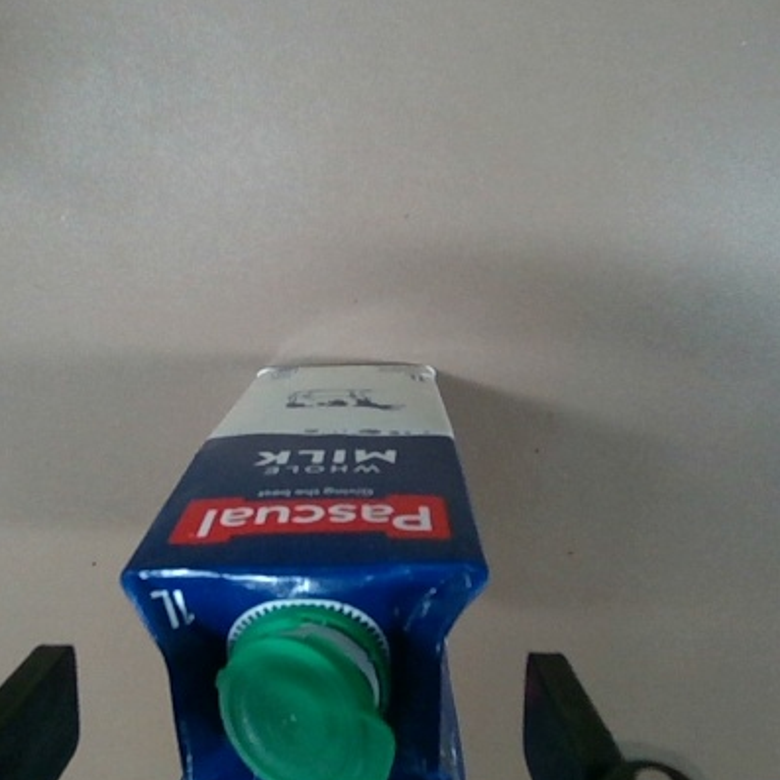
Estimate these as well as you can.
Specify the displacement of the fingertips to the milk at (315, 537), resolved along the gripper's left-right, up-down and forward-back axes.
0.003 metres to the right, 0.036 metres up and 0.005 metres back
